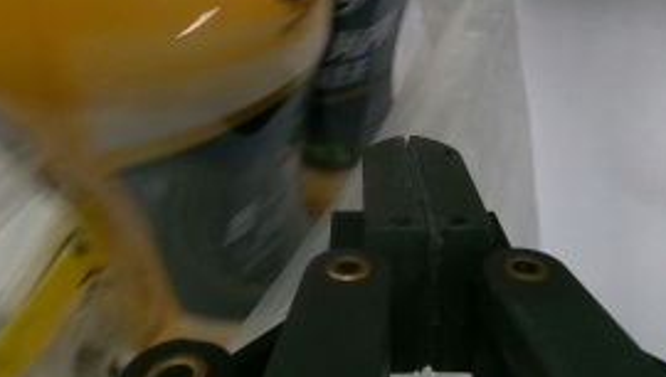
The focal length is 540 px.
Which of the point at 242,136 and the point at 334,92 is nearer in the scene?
the point at 242,136

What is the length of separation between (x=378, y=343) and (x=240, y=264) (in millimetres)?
59

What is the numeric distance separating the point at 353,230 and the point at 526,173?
155mm

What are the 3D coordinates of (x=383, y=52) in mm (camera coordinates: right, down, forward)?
(13, -36, 138)

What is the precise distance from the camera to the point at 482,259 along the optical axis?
0.258 ft

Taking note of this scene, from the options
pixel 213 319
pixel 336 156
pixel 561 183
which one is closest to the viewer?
pixel 213 319

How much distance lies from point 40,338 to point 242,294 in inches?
3.45

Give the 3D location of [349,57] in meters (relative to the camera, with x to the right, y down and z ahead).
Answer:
(0.004, -0.032, 0.130)

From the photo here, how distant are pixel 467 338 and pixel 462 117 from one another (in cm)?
16.8

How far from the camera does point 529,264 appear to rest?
0.071 meters

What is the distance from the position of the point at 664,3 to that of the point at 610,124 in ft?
0.377

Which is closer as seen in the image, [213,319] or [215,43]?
[215,43]

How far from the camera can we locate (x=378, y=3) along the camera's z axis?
121mm

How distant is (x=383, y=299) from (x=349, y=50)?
78mm

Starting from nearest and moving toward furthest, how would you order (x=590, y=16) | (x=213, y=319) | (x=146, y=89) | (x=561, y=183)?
1. (x=146, y=89)
2. (x=213, y=319)
3. (x=561, y=183)
4. (x=590, y=16)

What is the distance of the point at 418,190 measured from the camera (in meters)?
0.090

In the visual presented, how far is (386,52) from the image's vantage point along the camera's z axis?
0.141 m

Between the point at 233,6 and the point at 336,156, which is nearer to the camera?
the point at 233,6

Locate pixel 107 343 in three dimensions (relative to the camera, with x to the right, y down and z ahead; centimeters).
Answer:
(-6.9, 4.8, 17.1)

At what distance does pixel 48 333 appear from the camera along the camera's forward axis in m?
0.172

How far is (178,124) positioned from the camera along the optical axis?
0.241ft

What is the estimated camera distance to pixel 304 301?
6.7 centimetres

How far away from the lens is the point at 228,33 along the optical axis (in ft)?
0.226
